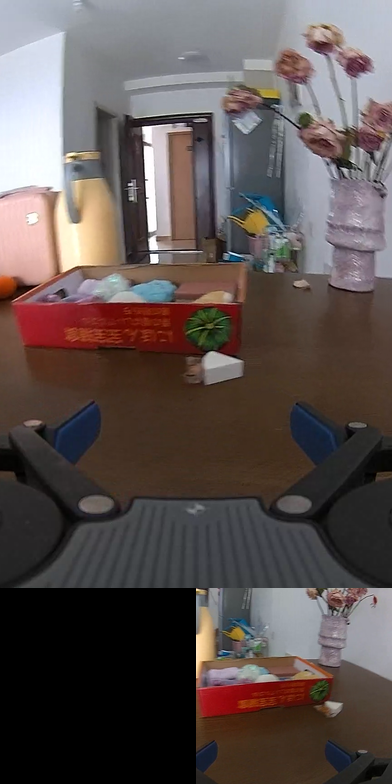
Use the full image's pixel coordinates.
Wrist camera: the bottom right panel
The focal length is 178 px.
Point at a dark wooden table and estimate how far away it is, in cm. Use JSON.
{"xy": [273, 729], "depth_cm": 34.4}
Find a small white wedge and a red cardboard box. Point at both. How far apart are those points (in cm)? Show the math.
Small white wedge: pixel (330, 708), depth ≈ 39.3 cm
Red cardboard box: pixel (263, 698), depth ≈ 39.1 cm
Difference across the image ≈ 15.4 cm
Depth difference = 39.3 − 39.1 = 0.2 cm
Distance = √(difference across the image² + depth difference²) = √(15.4² + 0.2²) = 15.4 cm
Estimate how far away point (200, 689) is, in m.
0.333
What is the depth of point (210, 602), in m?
3.941
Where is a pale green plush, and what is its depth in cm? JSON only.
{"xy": [250, 671], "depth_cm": 43.5}
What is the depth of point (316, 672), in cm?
49.9
